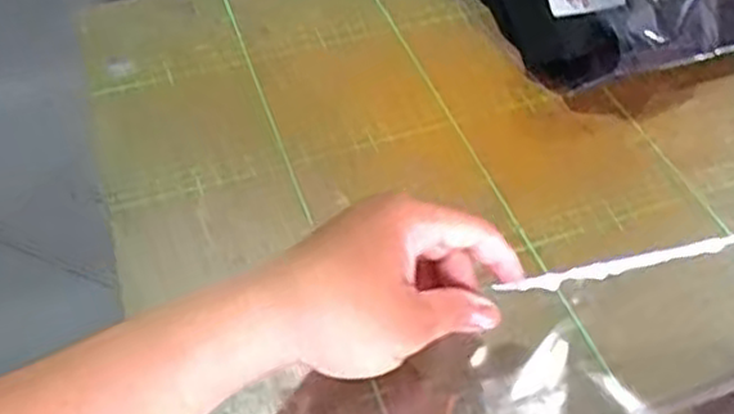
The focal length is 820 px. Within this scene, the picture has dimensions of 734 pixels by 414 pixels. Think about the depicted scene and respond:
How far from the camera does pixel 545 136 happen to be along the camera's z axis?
49.6 cm

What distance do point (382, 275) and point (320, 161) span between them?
18.3 cm

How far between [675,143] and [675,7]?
98 mm

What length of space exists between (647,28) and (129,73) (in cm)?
33.3

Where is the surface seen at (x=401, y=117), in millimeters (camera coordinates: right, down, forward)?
(22, -56, 506)

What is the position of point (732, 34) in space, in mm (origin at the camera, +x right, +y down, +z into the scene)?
(238, -112, 513)

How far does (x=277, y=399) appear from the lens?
0.372m

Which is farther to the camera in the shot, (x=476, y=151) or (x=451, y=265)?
(x=476, y=151)

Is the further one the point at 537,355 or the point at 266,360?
the point at 537,355

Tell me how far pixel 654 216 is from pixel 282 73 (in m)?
0.257

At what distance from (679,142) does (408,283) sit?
0.823 ft

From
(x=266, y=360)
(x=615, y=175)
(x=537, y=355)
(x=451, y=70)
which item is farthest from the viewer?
(x=451, y=70)

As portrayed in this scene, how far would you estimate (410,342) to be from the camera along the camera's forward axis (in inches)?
12.60

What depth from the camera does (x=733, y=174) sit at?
0.468 metres

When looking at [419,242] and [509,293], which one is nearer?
[419,242]

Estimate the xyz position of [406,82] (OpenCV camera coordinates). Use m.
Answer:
(0.026, -0.081, 0.525)

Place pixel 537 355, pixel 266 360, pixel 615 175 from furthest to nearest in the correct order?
1. pixel 615 175
2. pixel 537 355
3. pixel 266 360

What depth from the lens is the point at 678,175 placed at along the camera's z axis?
0.467 meters

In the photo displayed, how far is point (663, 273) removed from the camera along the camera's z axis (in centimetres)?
40.7

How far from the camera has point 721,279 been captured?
1.338 feet

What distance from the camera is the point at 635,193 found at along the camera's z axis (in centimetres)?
46.1

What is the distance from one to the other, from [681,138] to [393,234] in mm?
255

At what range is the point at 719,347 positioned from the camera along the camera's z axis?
385 mm
